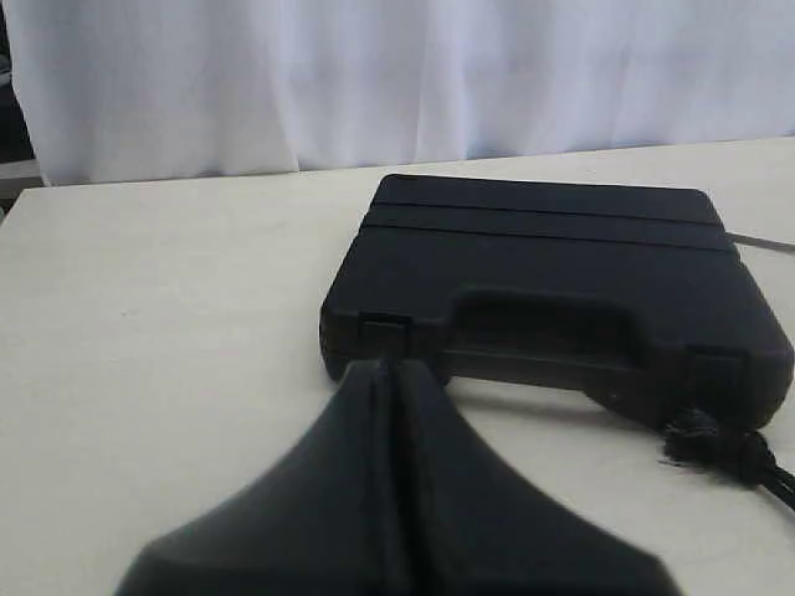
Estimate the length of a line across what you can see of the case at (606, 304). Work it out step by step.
Physical span ≈ 25.9 cm
Endpoints: (329, 291), (772, 313)
Apparent span = √((772 − 329)² + (313 − 291)²) = 444 px
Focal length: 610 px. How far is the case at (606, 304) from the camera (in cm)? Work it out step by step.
Depth = focal length × physical span ÷ apparent span = 610 × 25.9 ÷ 444 = 35.6 cm
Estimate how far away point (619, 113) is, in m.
0.741
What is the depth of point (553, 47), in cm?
67.7
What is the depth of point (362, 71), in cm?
63.4
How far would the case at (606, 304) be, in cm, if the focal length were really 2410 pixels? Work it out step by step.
Depth = focal length × physical span ÷ apparent span = 2410 × 25.9 ÷ 444 = 140.6 cm
